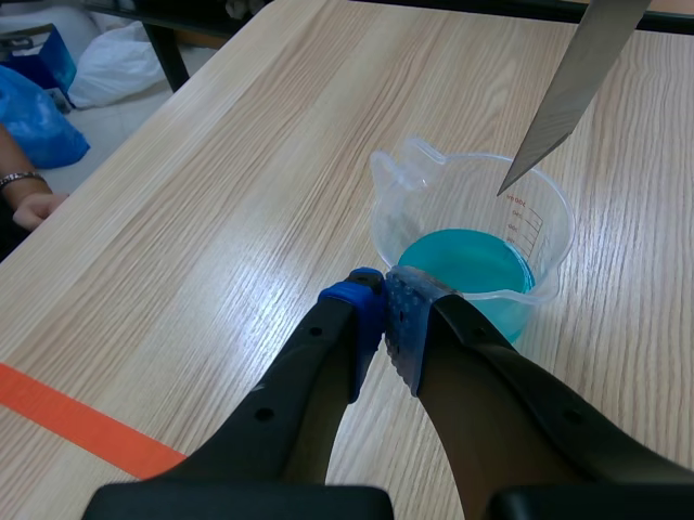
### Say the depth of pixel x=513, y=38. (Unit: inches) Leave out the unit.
18.1

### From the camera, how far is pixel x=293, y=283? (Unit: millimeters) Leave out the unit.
299

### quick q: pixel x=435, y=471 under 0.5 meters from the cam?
yep

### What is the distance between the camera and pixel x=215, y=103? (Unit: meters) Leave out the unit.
0.426

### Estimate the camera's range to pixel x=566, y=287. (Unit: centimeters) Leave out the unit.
27.7

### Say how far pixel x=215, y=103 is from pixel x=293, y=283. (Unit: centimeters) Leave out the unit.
23.7

